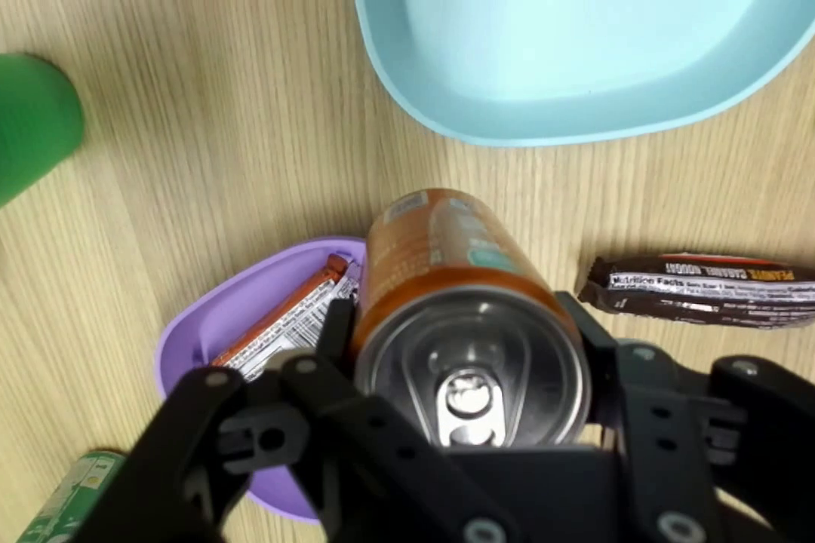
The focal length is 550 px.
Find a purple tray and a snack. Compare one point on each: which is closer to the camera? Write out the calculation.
Purple tray: at (212, 323), depth ~ 33.8 cm
Snack: at (702, 289), depth ~ 27.1 cm
Compare the depths: 27.1 < 33.8
Closer to the camera: snack
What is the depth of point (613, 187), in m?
0.279
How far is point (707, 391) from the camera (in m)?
0.116
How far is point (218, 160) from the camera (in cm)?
29.4
